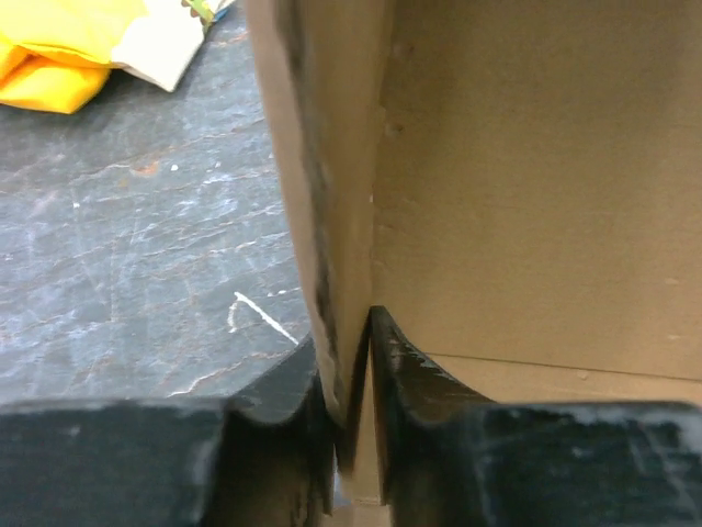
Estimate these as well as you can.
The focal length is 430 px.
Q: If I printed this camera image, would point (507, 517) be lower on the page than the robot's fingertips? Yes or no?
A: Yes.
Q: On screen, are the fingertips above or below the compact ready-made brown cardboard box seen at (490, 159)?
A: Below.
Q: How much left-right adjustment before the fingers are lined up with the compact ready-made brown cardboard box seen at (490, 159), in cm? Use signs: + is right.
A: 4.2
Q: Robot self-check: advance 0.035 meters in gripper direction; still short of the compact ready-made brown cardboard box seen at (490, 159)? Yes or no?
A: No.
